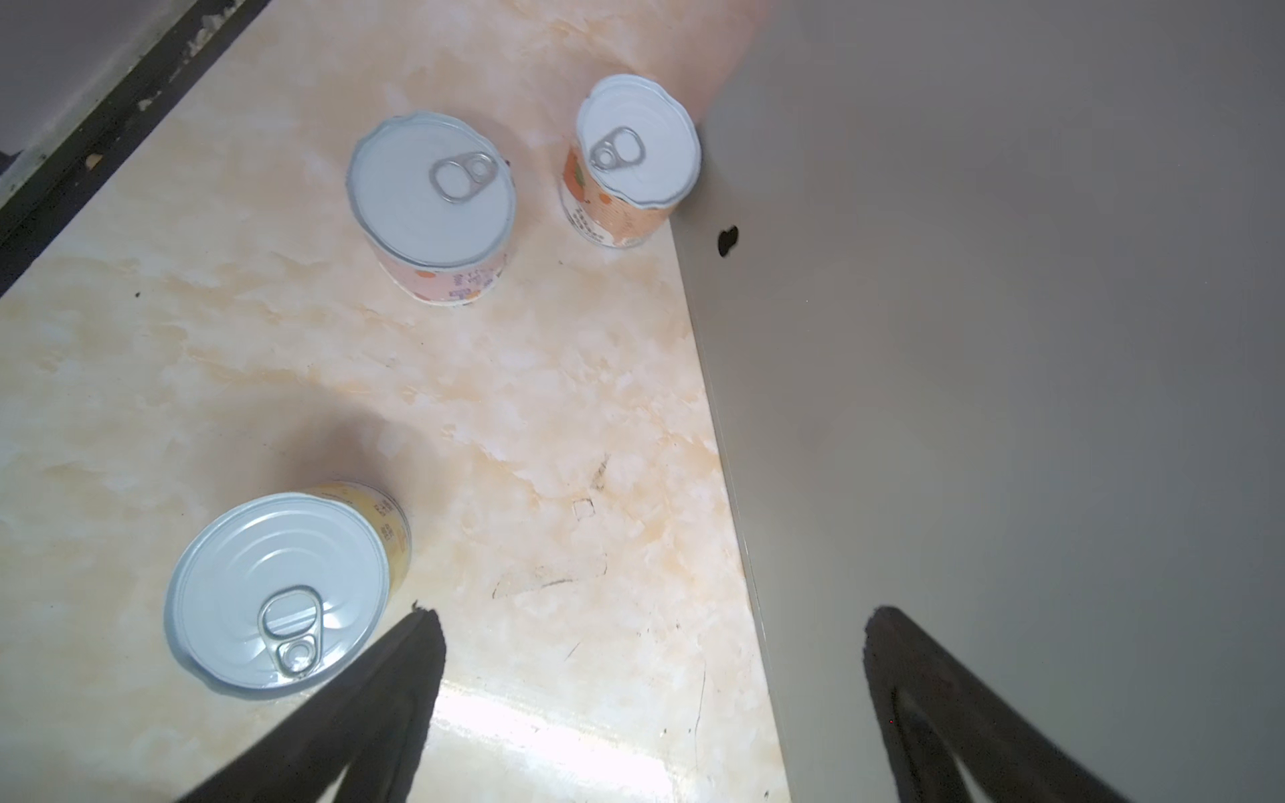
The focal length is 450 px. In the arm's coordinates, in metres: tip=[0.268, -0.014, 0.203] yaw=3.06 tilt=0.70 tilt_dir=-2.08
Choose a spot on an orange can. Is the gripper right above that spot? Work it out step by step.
Orange can: at (630, 162)
Going straight down, the gripper lands at: (540, 522)
Gap right in the picture ≈ 0.037 m
Gap up in the picture ≈ 0.192 m
Picture right, in the arm's axes = (cos(yaw), sin(yaw)) = (cos(3.06), sin(3.06)) = (-0.997, 0.082)
Picture up, in the arm's axes = (-sin(yaw), cos(yaw)) = (-0.082, -0.997)
Move = gap right × picture right + gap up × picture up = 0.037 × (-0.997, 0.082) + 0.192 × (-0.082, -0.997) = (-0.053, -0.188) m
New position = tip + move = (0.268, -0.014) + (-0.053, -0.188) = (0.215, -0.202) m
Distance to move = √((-0.053)² + (-0.188)²) = 0.195 m
Lined up (within 0.02 m)? 0.195 ≥ 0.02, so no
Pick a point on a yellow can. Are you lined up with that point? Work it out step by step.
Yellow can: at (285, 584)
Going straight down, the gripper lands at: (540, 522)
Gap right in the picture ≈ -0.107 m
Gap up in the picture ≈ -0.012 m
Picture right, in the arm's axes = (cos(yaw), sin(yaw)) = (cos(3.06), sin(3.06)) = (-0.997, 0.082)
Picture up, in the arm's axes = (-sin(yaw), cos(yaw)) = (-0.082, -0.997)
Move = gap right × picture right + gap up × picture up = -0.107 × (-0.997, 0.082) + (-0.012) × (-0.082, -0.997) = (0.108, 0.003) m
New position = tip + move = (0.268, -0.014) + (0.108, 0.003) = (0.376, -0.011) m
Distance to move = √(0.108² + 0.003²) = 0.108 m
Lined up (within 0.02 m)? 0.108 ≥ 0.02, so no
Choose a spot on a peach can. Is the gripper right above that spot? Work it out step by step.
Peach can: at (430, 201)
Going straight down, the gripper lands at: (540, 522)
Gap right in the picture ≈ -0.064 m
Gap up in the picture ≈ 0.150 m
Picture right, in the arm's axes = (cos(yaw), sin(yaw)) = (cos(3.06), sin(3.06)) = (-0.997, 0.082)
Picture up, in the arm's axes = (-sin(yaw), cos(yaw)) = (-0.082, -0.997)
Move = gap right × picture right + gap up × picture up = -0.064 × (-0.997, 0.082) + 0.150 × (-0.082, -0.997) = (0.052, -0.155) m
New position = tip + move = (0.268, -0.014) + (0.052, -0.155) = (0.320, -0.169) m
Distance to move = √(0.052² + (-0.155)²) = 0.163 m
Lined up (within 0.02 m)? 0.163 ≥ 0.02, so no
